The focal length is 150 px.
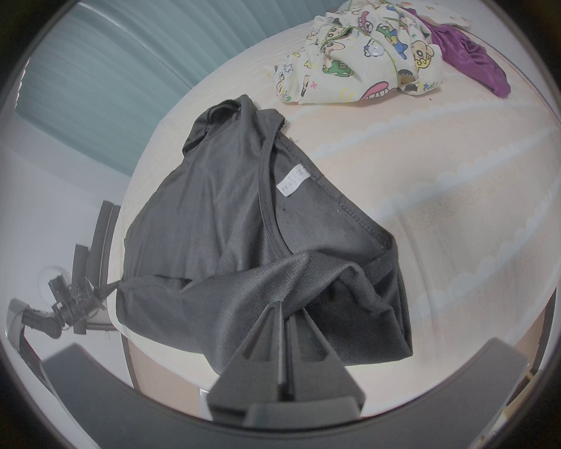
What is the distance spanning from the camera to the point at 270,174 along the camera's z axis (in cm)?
15.3

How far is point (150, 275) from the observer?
20.5 centimetres

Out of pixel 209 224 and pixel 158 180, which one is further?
pixel 158 180

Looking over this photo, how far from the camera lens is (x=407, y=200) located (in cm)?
9.5

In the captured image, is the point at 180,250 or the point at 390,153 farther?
the point at 180,250

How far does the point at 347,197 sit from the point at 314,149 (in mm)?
64

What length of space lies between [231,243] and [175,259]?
12.1 centimetres

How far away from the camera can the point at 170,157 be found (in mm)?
339

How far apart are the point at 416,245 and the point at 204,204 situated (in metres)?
0.22

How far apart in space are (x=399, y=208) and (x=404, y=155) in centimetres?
5.2

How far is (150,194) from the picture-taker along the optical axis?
0.34 meters

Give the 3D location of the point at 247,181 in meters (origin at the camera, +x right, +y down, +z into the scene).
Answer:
(-0.035, -0.045, 0.153)

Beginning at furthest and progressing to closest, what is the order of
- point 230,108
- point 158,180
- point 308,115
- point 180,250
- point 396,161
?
point 158,180 > point 230,108 > point 180,250 > point 308,115 > point 396,161

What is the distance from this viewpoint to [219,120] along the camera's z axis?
0.23 m

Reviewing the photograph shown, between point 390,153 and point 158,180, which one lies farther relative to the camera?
point 158,180

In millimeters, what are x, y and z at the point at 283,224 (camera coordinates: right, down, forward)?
(3, -1, 134)

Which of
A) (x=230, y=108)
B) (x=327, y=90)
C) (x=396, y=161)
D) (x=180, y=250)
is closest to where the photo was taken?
(x=396, y=161)

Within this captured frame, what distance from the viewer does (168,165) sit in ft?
1.08

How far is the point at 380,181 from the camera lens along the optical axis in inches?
4.27

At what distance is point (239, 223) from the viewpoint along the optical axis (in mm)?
143

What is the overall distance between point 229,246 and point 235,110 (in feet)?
0.80

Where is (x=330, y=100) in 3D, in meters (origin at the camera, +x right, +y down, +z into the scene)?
(0.059, -0.146, 0.142)

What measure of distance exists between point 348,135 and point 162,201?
0.34 meters
